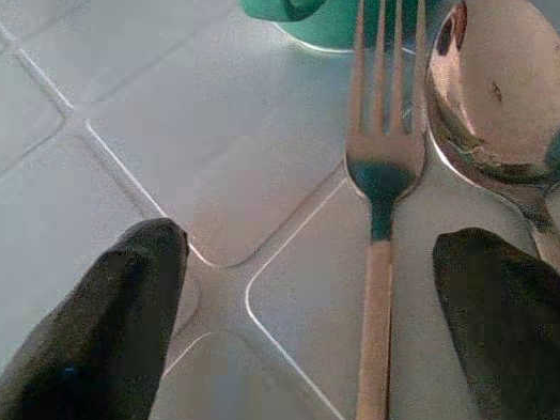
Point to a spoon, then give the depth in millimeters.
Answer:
(509, 81), 115 millimeters

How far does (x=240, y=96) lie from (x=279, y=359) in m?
0.098

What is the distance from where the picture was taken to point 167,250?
86mm

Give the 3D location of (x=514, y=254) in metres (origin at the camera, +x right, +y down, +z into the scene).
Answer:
(0.043, 0.008, 0.081)

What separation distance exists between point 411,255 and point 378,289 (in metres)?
0.012

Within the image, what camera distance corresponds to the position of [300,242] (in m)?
0.114

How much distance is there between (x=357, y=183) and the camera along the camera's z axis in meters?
0.121

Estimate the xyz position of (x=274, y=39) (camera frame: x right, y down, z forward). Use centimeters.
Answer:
(-0.2, -7.0, 17.8)

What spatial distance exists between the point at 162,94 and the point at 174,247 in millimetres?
98

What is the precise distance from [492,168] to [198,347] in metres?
0.085

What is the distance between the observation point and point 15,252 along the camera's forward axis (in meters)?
0.130

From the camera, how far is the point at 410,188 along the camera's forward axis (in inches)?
4.59

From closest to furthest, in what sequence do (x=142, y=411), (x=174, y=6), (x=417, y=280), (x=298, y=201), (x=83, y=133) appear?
1. (x=142, y=411)
2. (x=417, y=280)
3. (x=298, y=201)
4. (x=83, y=133)
5. (x=174, y=6)

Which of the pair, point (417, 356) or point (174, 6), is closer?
point (417, 356)

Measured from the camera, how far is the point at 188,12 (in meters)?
0.212

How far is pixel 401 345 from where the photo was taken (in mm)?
93

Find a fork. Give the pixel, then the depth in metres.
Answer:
(378,168), 0.122 metres

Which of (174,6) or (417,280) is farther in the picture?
(174,6)

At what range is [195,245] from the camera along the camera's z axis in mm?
119
